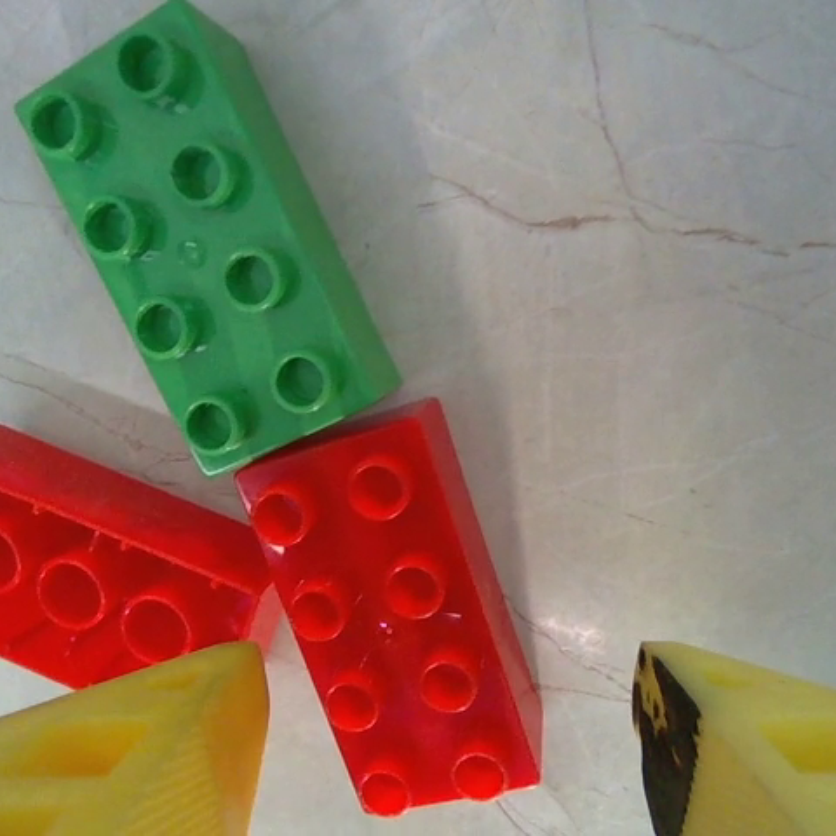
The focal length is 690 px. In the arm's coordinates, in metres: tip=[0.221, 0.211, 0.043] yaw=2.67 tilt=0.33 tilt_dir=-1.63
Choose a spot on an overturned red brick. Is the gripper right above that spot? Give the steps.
Overturned red brick: pixel (70, 556)
Spot straight below the gripper: (458, 638)
Offset right in the picture ≈ -0.064 m
Offset up in the picture ≈ 0.010 m
Picture right, in the arm's axes = (cos(yaw), sin(yaw)) = (cos(2.67), sin(2.67)) = (-0.891, 0.454)
Picture up, in the arm's axes = (-sin(yaw), cos(yaw)) = (-0.454, -0.891)
Move = offset right × picture right + offset up × picture up = -0.064 × (-0.891, 0.454) + 0.010 × (-0.454, -0.891) = (0.052, -0.038) m
New position = tip + move = (0.221, 0.211) + (0.052, -0.038) = (0.273, 0.173) m
Distance to move = √(0.052² + (-0.038)²) = 0.064 m
Lined up (within 0.02 m)? 0.064 ≥ 0.02, so no
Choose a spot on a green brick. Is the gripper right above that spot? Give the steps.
Green brick: pixel (204, 237)
Spot straight below the gripper: (458, 638)
Offset right in the picture ≈ -0.036 m
Offset up in the picture ≈ 0.060 m
Picture right, in the arm's axes = (cos(yaw), sin(yaw)) = (cos(2.67), sin(2.67)) = (-0.891, 0.454)
Picture up, in the arm's axes = (-sin(yaw), cos(yaw)) = (-0.454, -0.891)
Move = offset right × picture right + offset up × picture up = -0.036 × (-0.891, 0.454) + 0.060 × (-0.454, -0.891) = (0.005, -0.070) m
New position = tip + move = (0.221, 0.211) + (0.005, -0.070) = (0.226, 0.141) m
Distance to move = √(0.005² + (-0.070)²) = 0.070 m
Lined up (within 0.02 m)? 0.070 ≥ 0.02, so no
